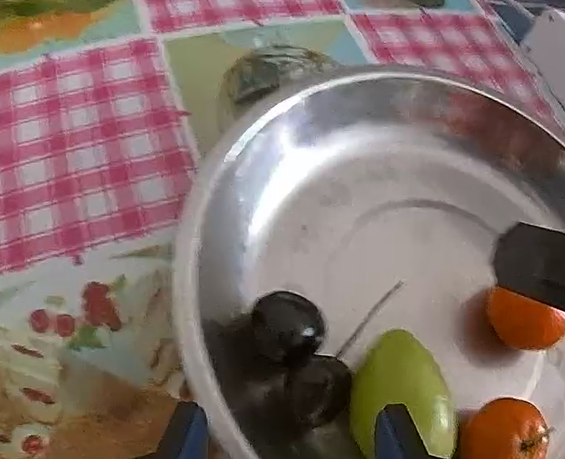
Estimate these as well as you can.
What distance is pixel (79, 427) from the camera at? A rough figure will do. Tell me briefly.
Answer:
Around 16 cm.
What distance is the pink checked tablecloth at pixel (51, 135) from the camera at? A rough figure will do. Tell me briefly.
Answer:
Around 22 cm.
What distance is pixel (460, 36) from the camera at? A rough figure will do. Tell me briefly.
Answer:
Around 31 cm.
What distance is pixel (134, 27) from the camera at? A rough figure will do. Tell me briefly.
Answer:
Around 26 cm.
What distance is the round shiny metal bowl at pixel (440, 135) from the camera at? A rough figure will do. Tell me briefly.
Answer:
Around 25 cm.
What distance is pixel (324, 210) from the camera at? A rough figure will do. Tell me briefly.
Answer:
Around 22 cm.
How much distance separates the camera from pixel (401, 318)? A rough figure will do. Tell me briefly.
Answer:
21 cm from the camera.
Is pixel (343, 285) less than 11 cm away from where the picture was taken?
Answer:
nope
